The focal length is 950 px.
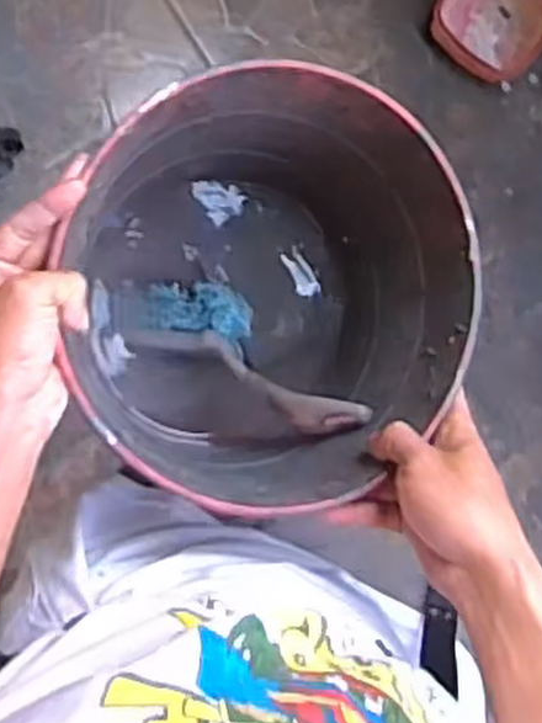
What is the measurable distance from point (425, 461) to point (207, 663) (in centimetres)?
21.3

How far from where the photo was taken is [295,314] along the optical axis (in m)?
0.767

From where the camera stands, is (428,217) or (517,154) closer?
(428,217)

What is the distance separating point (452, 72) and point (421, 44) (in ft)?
0.236

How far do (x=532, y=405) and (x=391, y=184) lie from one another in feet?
3.525

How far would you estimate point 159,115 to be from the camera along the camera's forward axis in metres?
0.577

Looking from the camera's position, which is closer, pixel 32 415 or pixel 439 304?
pixel 32 415

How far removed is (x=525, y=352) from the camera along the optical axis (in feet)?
5.340

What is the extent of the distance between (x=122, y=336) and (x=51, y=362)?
9.07 inches

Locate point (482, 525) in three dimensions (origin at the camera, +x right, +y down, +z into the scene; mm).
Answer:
(113, 87, 520)

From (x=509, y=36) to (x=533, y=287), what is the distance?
450 mm

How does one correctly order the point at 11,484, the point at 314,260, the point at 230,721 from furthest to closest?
the point at 314,260, the point at 11,484, the point at 230,721

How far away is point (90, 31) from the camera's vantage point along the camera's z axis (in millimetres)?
1560

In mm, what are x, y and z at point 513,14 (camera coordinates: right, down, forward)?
(429, -615, 1653)

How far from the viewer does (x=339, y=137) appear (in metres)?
0.643

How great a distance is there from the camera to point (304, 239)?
2.432 ft

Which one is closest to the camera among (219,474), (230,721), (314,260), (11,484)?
(230,721)

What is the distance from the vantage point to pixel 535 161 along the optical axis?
1663mm

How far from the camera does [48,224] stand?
531 millimetres

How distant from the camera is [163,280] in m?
0.746

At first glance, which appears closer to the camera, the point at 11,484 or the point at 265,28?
the point at 11,484

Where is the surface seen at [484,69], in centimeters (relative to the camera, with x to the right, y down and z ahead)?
(37.7, -51.5, 165.4)

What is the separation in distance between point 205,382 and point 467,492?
271 mm
